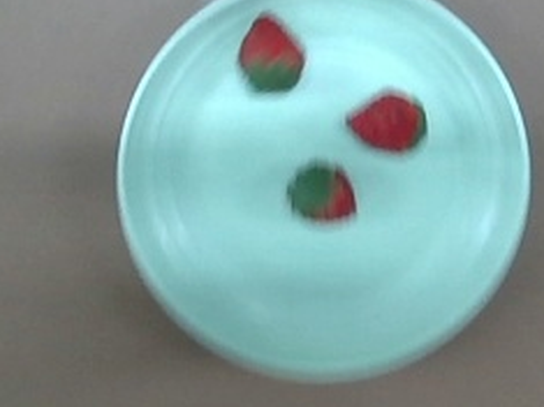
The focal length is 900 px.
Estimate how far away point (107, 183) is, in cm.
45.1
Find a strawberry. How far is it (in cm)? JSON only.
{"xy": [272, 61], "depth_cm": 43.3}
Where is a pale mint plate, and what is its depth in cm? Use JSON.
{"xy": [285, 294], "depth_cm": 45.4}
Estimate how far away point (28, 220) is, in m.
0.451
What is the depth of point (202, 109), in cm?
43.9
